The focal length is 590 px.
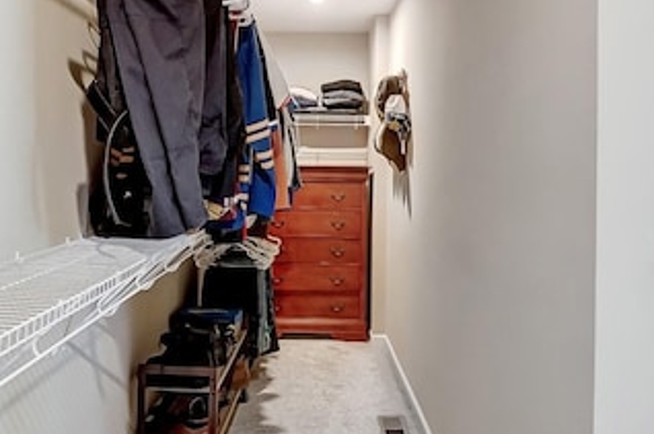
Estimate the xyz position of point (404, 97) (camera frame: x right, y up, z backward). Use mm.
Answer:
(441, 692, -3382)

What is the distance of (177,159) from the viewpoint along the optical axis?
1.44 metres

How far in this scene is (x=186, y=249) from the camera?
6.89 feet

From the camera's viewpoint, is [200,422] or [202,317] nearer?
[200,422]

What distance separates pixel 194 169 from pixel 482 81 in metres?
1.03

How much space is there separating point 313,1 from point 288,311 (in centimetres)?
221

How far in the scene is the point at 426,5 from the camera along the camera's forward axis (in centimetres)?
280

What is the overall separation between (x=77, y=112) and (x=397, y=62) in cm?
227

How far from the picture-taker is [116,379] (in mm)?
2249

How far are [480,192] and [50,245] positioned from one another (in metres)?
1.34

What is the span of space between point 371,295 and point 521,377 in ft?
9.55

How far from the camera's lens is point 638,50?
3.85 ft

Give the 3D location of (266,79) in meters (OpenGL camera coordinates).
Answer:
(-0.22, 0.51, -2.14)

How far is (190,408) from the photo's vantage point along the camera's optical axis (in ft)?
8.39

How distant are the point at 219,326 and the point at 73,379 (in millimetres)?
1144

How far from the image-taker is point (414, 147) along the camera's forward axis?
320 cm

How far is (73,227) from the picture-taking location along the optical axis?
180 centimetres

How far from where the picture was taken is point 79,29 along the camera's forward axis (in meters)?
1.83

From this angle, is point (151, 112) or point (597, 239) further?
point (151, 112)

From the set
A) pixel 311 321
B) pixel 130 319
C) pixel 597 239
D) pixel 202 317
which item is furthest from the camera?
pixel 311 321

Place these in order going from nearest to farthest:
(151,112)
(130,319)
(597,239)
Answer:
(597,239) → (151,112) → (130,319)

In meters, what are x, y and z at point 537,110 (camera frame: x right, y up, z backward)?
(0.53, 0.27, -1.49)

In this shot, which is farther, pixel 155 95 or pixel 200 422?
pixel 200 422
